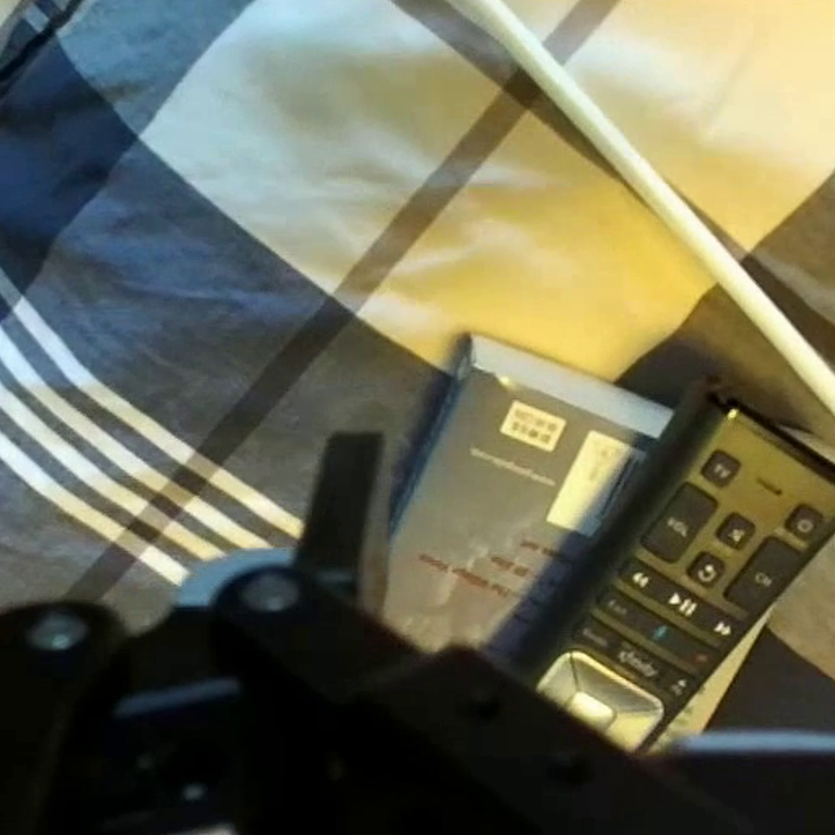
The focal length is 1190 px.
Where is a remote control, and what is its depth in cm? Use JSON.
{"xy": [731, 504], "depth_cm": 30.4}
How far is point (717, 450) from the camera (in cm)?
30.1
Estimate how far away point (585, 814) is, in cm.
8.0
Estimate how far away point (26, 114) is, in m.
0.372
